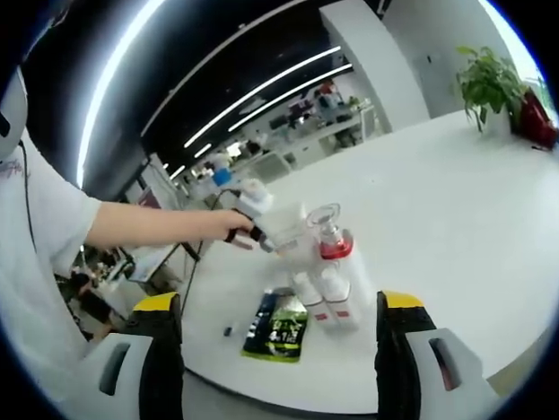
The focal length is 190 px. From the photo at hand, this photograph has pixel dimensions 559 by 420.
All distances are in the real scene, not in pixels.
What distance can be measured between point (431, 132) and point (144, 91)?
3561 millimetres

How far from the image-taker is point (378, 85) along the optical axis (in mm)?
1952

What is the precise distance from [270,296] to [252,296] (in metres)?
0.055

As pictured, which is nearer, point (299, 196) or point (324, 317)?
point (324, 317)

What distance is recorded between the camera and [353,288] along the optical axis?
198 mm

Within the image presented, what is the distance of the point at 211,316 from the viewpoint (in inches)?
15.35

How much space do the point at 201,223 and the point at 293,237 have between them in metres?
0.216

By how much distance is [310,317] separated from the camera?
273 millimetres

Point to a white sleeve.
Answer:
[67,215]

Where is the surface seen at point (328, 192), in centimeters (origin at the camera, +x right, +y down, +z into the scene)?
(18.0, -6.4, 67.6)

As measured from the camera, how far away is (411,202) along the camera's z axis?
0.370 metres

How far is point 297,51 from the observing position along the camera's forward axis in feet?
9.726

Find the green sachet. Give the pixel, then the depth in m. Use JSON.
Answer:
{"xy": [279, 328], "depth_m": 0.278}

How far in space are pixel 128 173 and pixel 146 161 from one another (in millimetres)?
131

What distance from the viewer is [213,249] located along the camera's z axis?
773mm

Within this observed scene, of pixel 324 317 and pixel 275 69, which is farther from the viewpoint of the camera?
pixel 275 69

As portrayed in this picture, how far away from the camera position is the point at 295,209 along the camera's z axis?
0.696 feet

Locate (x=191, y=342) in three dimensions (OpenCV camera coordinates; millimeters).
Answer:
(-204, 308, 329)

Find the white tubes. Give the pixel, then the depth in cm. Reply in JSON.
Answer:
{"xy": [339, 287], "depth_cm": 18.3}

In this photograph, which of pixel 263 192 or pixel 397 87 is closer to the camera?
pixel 263 192
